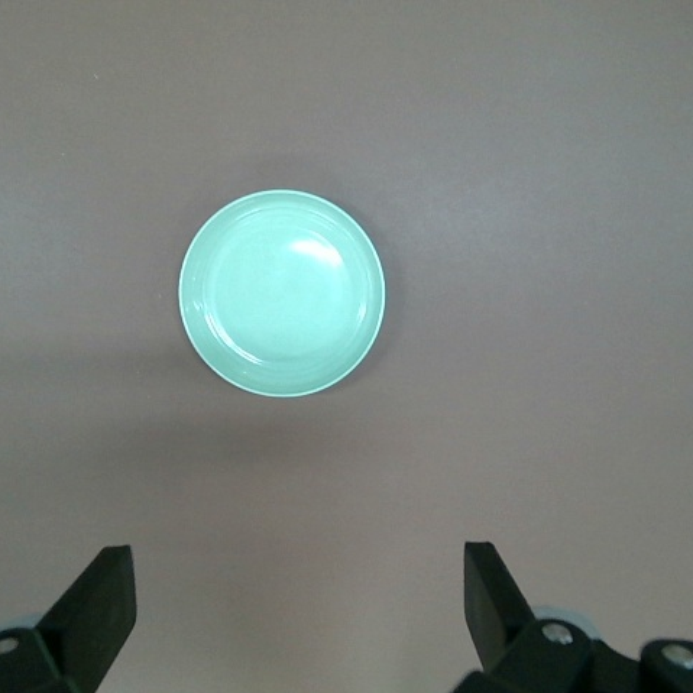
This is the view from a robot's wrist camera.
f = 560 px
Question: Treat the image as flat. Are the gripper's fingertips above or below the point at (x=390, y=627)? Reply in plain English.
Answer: The gripper's fingertips appear above the point at (x=390, y=627) in the image.

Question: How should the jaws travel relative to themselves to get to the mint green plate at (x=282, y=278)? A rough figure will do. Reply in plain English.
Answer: 4 centimeters left, 8 centimeters up and 40 centimeters forward in the hand's frame.

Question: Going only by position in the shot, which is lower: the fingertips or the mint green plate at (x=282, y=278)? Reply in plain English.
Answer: The fingertips are lower in the shot.

